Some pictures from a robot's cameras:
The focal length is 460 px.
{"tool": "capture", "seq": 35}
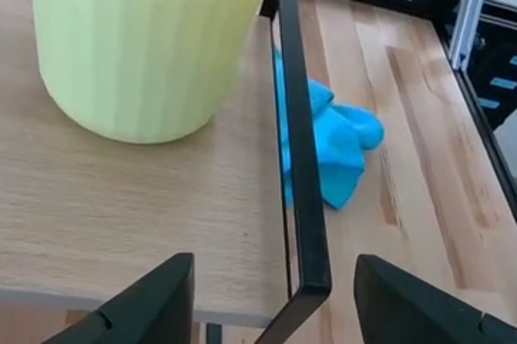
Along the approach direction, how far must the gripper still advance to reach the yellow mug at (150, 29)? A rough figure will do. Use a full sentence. Counting only the direction the gripper points, the yellow mug at (150, 29) is ahead of the jaw tips by 6 cm.
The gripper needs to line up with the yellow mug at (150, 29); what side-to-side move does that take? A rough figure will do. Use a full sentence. In the left-right direction, the yellow mug at (150, 29) is displaced from the claw by 4 cm left.
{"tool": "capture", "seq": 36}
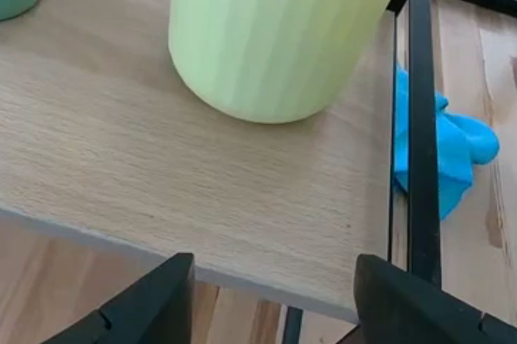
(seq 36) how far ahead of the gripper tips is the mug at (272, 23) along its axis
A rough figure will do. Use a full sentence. Along the gripper's pointing direction, the mug at (272, 23) lies ahead of the fingertips by 7 cm.
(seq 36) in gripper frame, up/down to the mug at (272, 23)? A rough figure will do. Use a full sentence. In the wrist view, the vertical jog that puts the tool tip in line with the mug at (272, 23) is 6 cm up.
